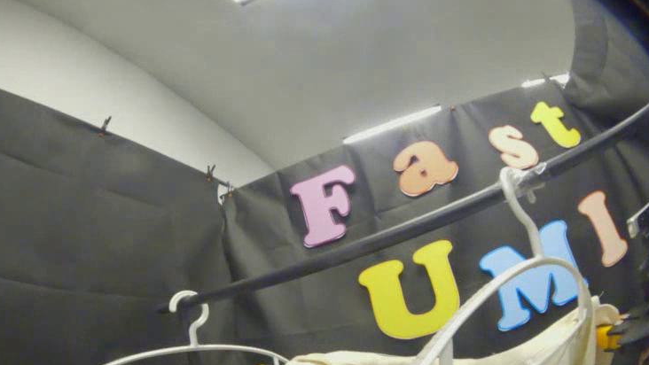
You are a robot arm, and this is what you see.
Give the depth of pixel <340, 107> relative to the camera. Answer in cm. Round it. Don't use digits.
two hundred thirty-nine centimetres
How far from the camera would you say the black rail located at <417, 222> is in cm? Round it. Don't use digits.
twenty-five centimetres
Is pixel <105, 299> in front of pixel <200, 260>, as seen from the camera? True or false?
true
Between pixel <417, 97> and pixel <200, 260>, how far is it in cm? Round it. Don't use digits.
two hundred twenty-seven centimetres
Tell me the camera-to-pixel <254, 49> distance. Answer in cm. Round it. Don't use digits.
one hundred seventy-six centimetres
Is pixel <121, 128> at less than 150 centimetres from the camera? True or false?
true
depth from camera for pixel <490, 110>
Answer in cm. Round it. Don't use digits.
ninety-nine centimetres
